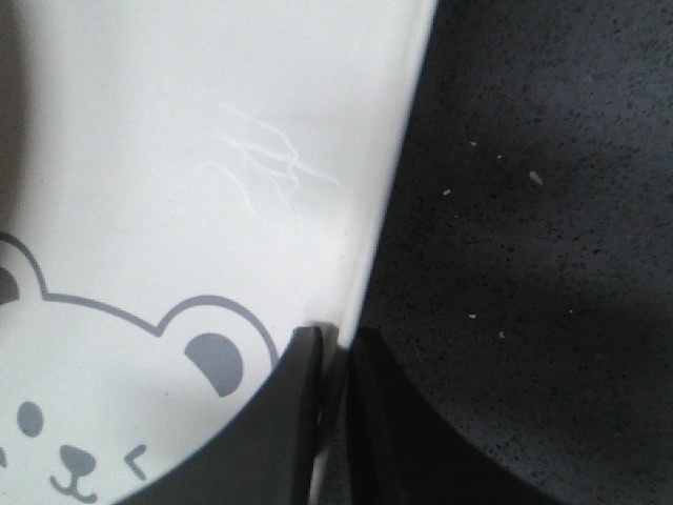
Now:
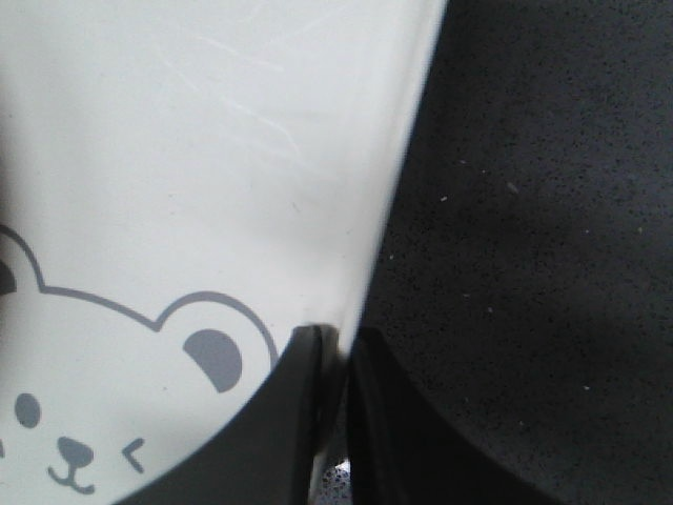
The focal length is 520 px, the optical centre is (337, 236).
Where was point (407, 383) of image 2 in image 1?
on the gripper
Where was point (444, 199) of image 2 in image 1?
[447, 192]
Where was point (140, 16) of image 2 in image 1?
out of view
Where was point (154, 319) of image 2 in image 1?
moved
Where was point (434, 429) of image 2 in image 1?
on the gripper
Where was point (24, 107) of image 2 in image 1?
out of view
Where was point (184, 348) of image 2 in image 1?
moved
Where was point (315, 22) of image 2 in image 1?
out of view
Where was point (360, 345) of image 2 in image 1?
on the gripper
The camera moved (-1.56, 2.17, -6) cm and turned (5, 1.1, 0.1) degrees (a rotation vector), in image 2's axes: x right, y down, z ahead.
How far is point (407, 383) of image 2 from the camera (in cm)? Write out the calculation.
In image 1: it moves with the camera, so can't triangulate
Depth ≈ 9.2 cm
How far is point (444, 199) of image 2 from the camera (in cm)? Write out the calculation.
In image 1: (447, 192)
Lens distortion: small
Without the rotation = (447, 192) rotated by (-5, -1.1, -0.1) degrees = (436, 237)
Shift in y = 237 − 199 = 38 px
Pixels from centre = 237 − 236 = 1 px
Depth = (focal length × move down − pixels from centre × move ahead) / shift = (520 × 2.17 − 1 × (-6)) / 38 = (1128.4 − (-6)) / 38 = 1134.4 / 38 = 29.9 cm
